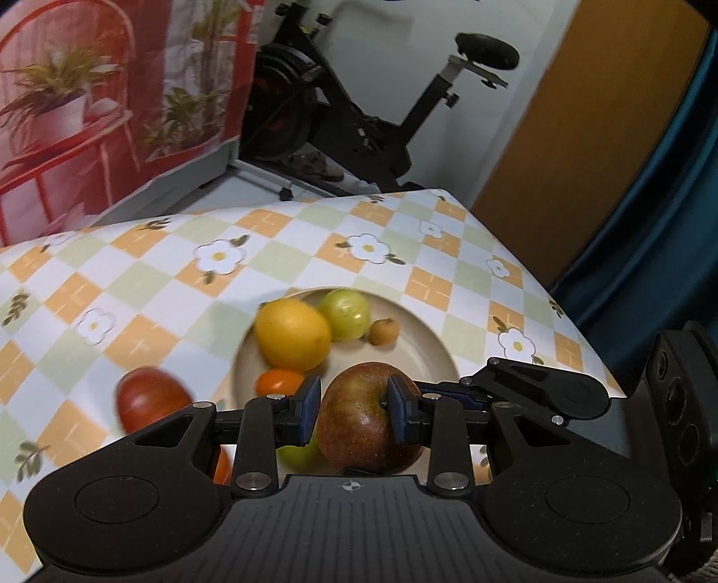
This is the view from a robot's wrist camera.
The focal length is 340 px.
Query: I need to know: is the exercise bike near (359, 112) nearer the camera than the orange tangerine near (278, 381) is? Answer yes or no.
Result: no
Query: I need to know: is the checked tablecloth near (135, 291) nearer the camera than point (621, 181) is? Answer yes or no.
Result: yes
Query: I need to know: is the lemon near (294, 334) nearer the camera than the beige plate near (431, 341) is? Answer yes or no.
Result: yes
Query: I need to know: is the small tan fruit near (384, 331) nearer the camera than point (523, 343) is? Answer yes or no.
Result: yes
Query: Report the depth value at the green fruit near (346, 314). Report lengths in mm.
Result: It's about 287 millimetres away.
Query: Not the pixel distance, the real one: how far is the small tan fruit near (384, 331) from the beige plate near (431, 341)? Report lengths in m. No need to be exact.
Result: Roughly 0.05 metres in a straight line.
